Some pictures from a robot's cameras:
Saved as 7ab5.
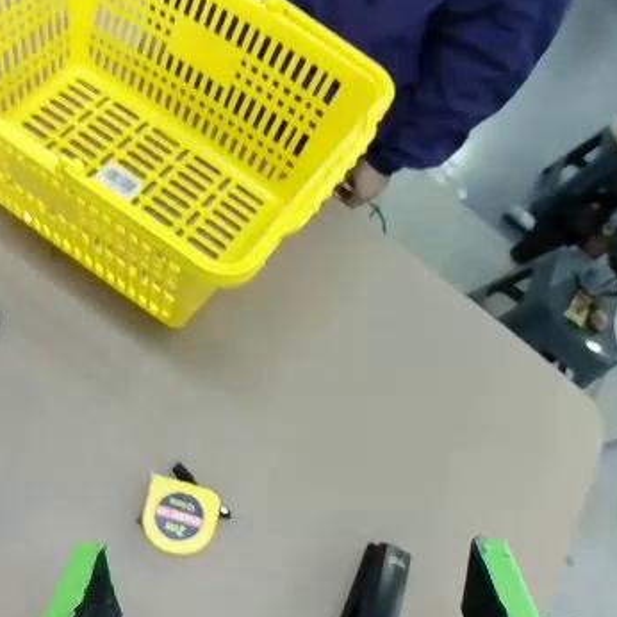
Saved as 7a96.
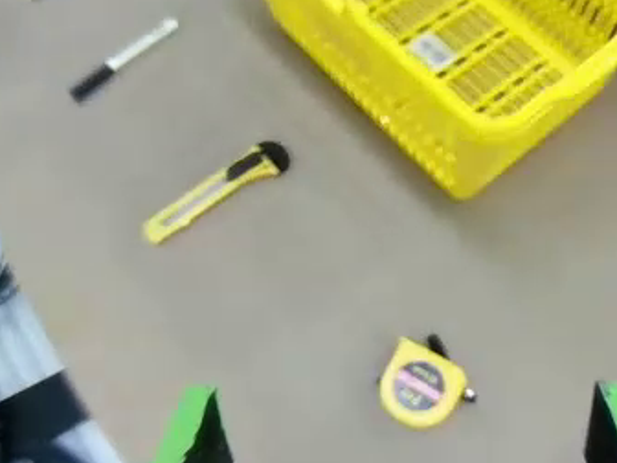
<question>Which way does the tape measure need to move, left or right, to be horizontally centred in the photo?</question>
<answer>left</answer>
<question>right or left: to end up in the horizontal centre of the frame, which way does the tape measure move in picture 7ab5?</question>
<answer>right</answer>
